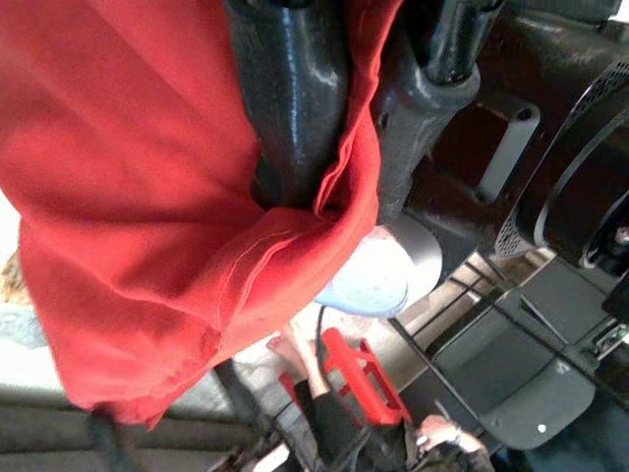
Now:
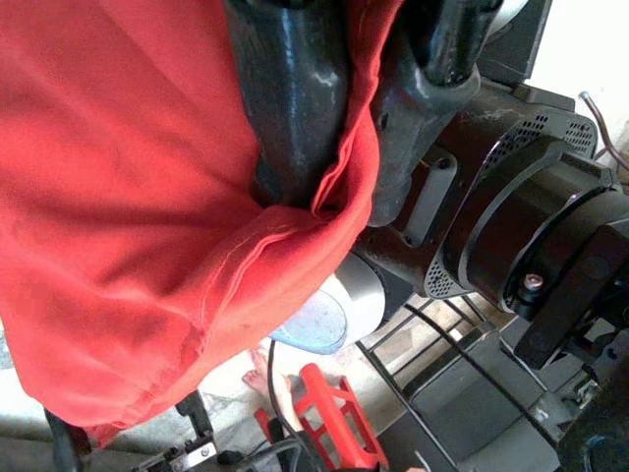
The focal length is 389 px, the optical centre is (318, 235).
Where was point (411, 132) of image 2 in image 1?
on the gripper
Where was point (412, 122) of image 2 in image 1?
on the gripper
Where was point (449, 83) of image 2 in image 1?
on the gripper
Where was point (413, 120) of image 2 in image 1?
on the gripper
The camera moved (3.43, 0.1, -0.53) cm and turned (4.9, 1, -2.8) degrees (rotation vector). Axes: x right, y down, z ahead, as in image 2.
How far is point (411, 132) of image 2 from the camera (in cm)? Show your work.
In image 1: it moves with the camera, so can't triangulate
Depth by eye ≈ 6.4 cm
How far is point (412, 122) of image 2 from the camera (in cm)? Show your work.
In image 1: it moves with the camera, so can't triangulate
Depth by eye ≈ 6.2 cm
